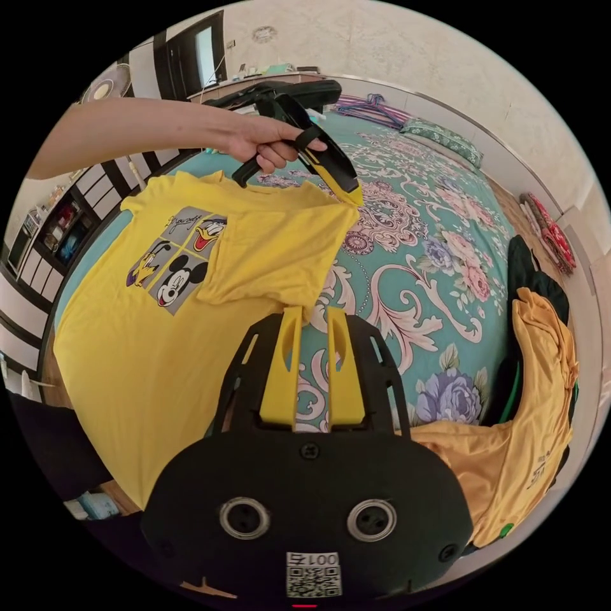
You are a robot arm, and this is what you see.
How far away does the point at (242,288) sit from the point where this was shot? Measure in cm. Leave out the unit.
20.7

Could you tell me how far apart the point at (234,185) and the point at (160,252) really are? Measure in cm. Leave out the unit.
20.1

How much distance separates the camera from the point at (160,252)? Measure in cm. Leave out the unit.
24.1

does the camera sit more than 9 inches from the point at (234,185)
Yes

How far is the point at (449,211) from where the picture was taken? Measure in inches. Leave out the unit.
12.6

